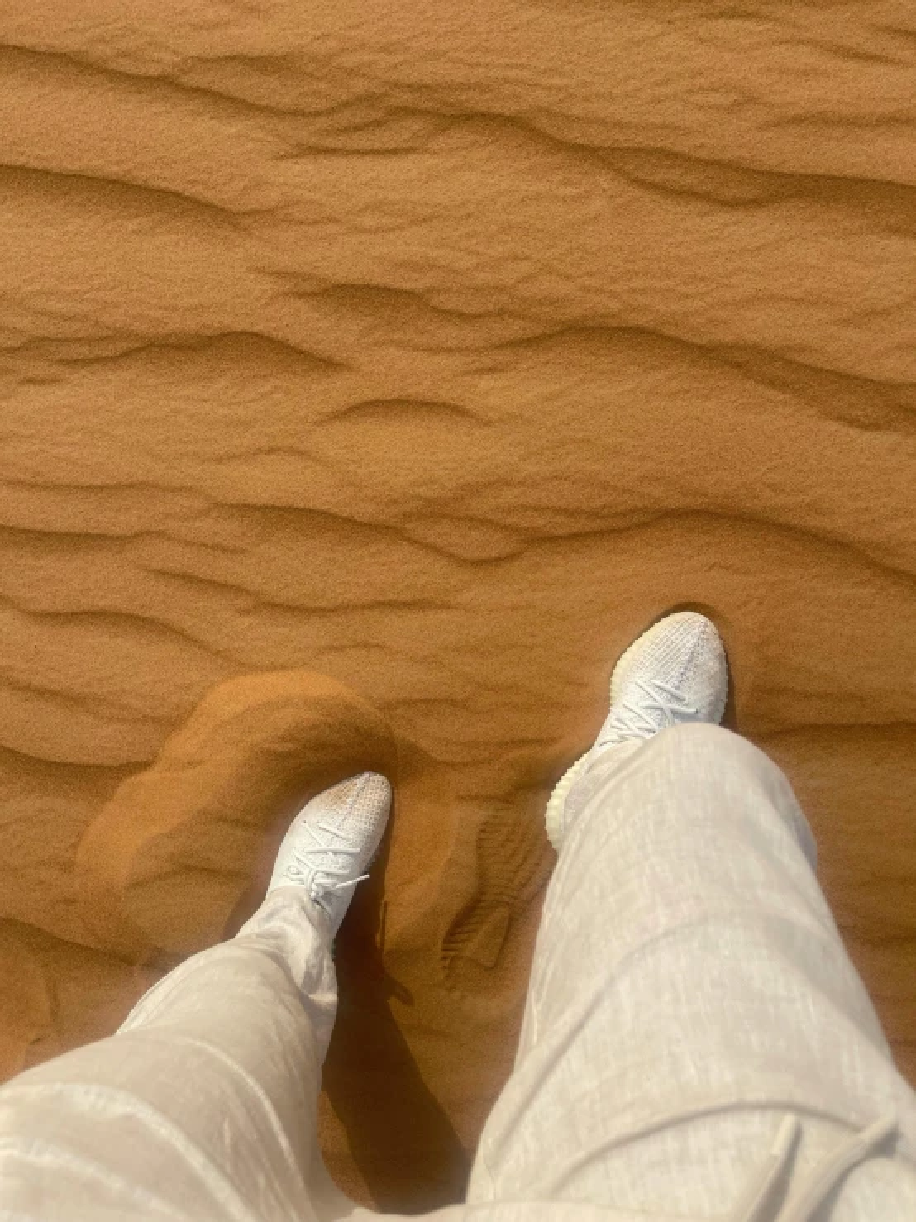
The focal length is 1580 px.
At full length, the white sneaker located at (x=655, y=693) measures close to 0.28 metres.
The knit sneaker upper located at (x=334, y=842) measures 0.09 metres across.
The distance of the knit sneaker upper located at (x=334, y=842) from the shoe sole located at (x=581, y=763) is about 0.28 metres.
